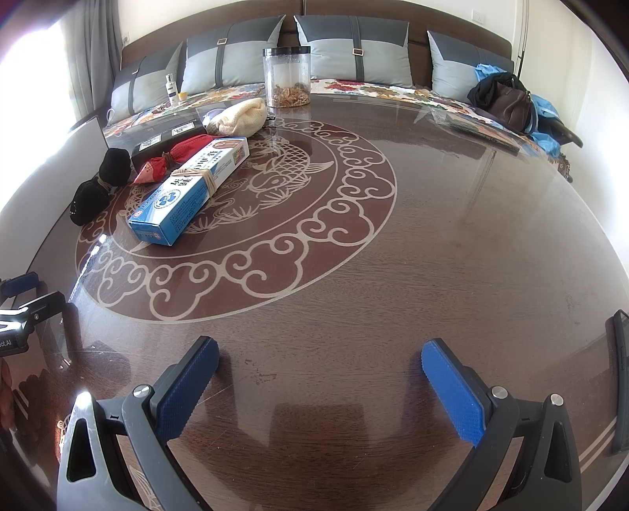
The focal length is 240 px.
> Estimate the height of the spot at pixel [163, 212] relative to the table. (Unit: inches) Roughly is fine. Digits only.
1
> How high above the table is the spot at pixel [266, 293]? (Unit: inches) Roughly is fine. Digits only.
0
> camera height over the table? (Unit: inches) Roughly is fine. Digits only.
5
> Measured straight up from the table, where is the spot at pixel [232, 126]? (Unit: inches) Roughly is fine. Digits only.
1
